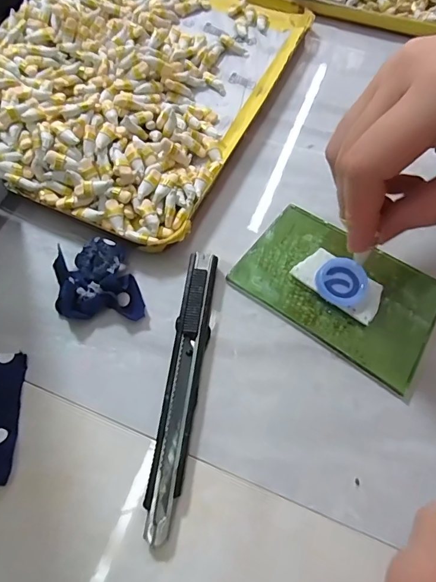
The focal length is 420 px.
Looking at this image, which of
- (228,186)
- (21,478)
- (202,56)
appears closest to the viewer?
(21,478)

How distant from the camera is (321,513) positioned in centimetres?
18.8

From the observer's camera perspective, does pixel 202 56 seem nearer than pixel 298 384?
No

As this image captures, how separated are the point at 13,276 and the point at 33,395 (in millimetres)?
68

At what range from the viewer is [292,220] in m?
0.244

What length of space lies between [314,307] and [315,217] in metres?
0.059

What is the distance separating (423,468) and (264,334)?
0.094 metres

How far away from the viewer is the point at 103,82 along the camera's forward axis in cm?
26.2

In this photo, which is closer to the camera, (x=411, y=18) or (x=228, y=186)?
(x=228, y=186)

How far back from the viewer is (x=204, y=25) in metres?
0.318

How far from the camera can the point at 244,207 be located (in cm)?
25.3

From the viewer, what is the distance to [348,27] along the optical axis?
0.324 metres

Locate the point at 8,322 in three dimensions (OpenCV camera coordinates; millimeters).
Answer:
(-109, 16, 217)

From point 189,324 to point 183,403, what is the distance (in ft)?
0.125

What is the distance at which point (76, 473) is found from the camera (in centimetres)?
19.0

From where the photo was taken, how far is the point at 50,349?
21.2 centimetres

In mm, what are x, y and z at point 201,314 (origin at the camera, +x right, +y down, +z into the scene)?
(-8, 12, 213)

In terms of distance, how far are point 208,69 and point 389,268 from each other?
0.189m

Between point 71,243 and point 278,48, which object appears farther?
point 278,48

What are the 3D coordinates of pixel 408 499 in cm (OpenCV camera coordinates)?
(8.5, 9.2, 19.1)

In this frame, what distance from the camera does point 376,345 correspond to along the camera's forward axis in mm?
214

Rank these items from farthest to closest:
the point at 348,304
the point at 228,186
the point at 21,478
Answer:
the point at 228,186 > the point at 348,304 > the point at 21,478

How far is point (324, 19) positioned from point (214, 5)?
9.0cm
